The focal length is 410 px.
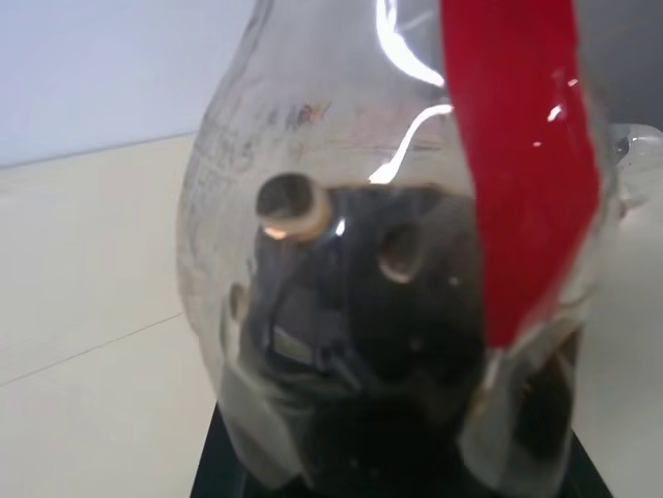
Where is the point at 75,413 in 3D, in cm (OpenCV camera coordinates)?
(-13.1, 8.4, 20.5)

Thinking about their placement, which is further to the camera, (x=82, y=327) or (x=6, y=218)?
(x=6, y=218)

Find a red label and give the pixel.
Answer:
(518,156)

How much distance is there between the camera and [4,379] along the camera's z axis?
0.741 feet

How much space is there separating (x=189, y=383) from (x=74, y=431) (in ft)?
0.18

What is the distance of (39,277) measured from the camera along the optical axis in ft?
1.01

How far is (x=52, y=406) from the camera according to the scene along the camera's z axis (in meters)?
0.21

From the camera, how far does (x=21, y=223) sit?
0.39 meters

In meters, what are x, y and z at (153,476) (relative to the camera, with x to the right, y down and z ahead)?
(-0.078, 0.100, 0.177)

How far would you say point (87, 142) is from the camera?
57.2cm

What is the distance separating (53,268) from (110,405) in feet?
0.54

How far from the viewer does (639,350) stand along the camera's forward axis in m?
0.23

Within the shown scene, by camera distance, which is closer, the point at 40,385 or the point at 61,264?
the point at 40,385

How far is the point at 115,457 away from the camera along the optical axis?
0.18 m

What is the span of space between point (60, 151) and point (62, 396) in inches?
18.20

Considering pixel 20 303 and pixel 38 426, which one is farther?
pixel 20 303

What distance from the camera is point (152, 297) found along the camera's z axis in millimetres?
285

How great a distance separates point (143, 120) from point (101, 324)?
0.44 m
